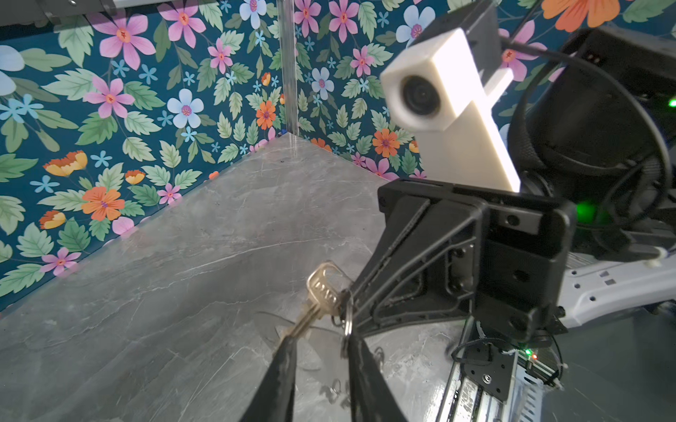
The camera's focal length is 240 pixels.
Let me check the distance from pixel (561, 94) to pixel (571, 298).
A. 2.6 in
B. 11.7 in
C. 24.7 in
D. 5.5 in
B. 11.7 in
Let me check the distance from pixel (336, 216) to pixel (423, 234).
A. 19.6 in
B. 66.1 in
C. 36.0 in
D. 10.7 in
A. 19.6 in
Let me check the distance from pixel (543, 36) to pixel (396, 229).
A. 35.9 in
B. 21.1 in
B. 21.1 in
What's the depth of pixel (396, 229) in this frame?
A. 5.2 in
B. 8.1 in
A. 5.2 in
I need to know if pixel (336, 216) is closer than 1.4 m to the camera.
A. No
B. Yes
B. Yes
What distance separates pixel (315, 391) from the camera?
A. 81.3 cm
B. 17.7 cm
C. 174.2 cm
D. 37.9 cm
D. 37.9 cm
